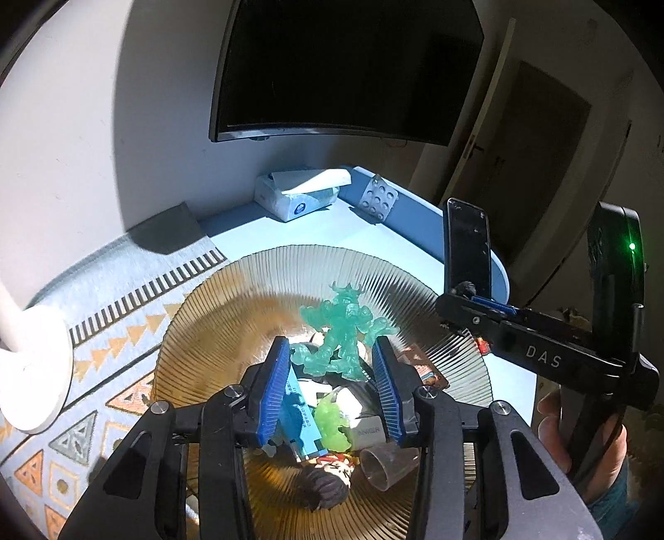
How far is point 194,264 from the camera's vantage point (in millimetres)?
297

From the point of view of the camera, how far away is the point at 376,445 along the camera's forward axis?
0.563 feet

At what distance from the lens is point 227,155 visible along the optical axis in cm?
33.4

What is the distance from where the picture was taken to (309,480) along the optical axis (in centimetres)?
13.1

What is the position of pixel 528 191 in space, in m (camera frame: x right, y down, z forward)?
(1.666, -0.720, 1.557)

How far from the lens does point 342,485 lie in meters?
0.133

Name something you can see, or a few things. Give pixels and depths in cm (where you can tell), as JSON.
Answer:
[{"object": "patterned mat", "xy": [103, 332]}, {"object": "pale blue table", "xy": [373, 249]}, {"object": "dark monitor", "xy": [345, 62], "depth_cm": 24.7}, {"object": "brown-haired doll", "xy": [328, 481], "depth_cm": 13.1}, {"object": "tissue box", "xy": [290, 195], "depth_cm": 39.0}, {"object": "white charger", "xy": [369, 428], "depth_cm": 18.1}]

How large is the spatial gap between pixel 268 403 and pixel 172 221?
13.14 inches

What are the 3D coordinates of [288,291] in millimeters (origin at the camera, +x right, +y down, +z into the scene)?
(-43, 15, 266)

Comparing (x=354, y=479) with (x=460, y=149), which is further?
(x=460, y=149)

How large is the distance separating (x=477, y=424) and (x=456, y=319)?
0.093m

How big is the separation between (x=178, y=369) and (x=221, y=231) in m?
0.255

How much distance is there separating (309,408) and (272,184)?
34.5cm

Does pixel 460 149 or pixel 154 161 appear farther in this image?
pixel 460 149

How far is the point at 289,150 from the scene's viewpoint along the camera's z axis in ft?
1.408

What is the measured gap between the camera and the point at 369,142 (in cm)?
62.4

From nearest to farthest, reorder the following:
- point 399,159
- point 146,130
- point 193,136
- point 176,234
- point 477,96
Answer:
point 146,130
point 193,136
point 176,234
point 399,159
point 477,96

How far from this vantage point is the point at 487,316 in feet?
0.427
